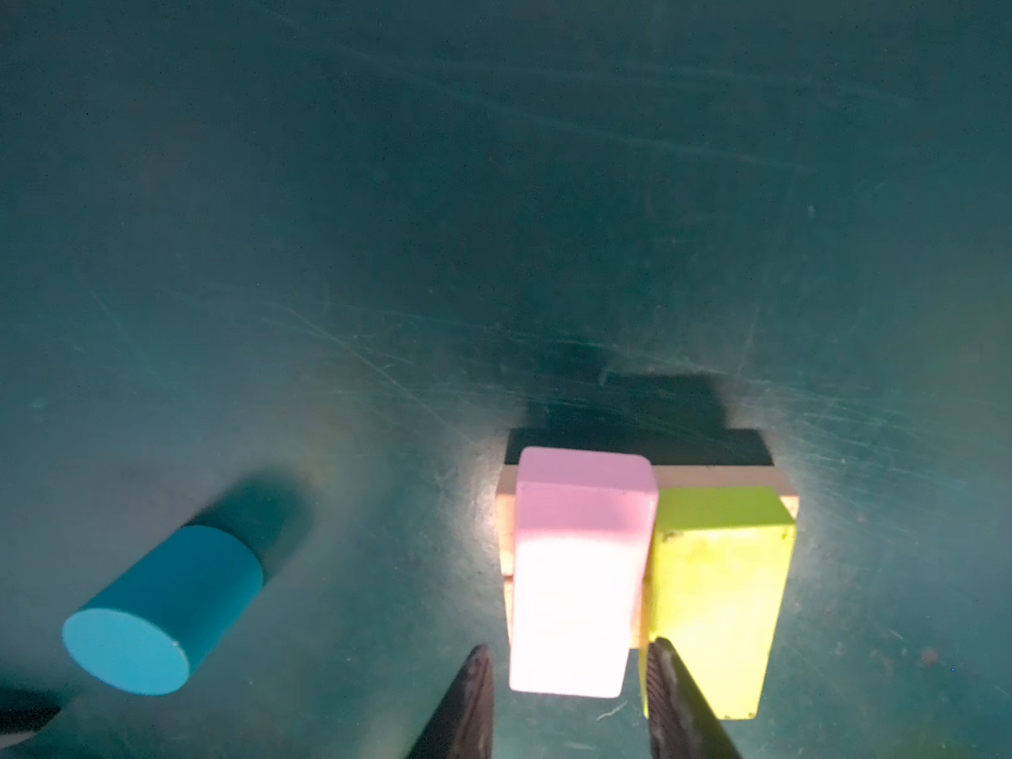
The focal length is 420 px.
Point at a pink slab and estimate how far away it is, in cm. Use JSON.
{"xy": [584, 494], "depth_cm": 8.9}
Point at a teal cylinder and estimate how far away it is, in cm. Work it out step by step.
Position in the image: (141, 636)
Edges: (132, 566), (204, 656)
Span in pixels = √((204 − 132)² + (656 − 566)²) = 115 px
Actual span ≈ 3.0 cm
Depth = focal length × actual span ÷ span in pixels = 420 × 3.0 ÷ 115 = 11.0 cm
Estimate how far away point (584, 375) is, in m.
0.109
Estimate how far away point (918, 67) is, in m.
0.082
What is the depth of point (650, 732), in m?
0.085
